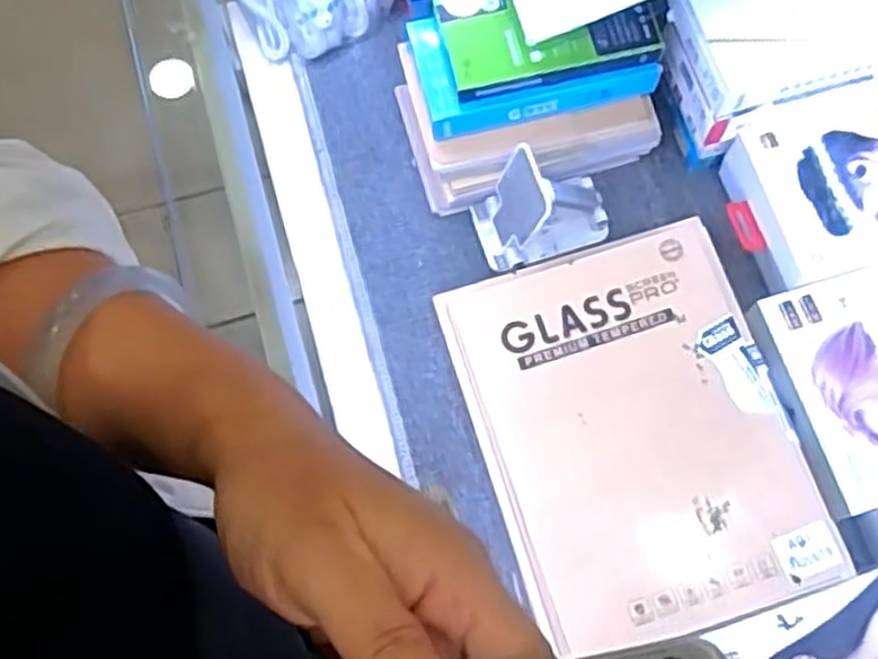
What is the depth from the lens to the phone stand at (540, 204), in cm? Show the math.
Edges: (476, 235), (600, 193)
Real size parallel to the image plane ≈ 10.8 cm
Size in pixels = √((600 - 476)² + (235 - 193)²) = 131 px
Focal length ≈ 830 px
Distance = focal length × real size / size in pixels = 830 × 10.8 / 131 = 68.4 cm
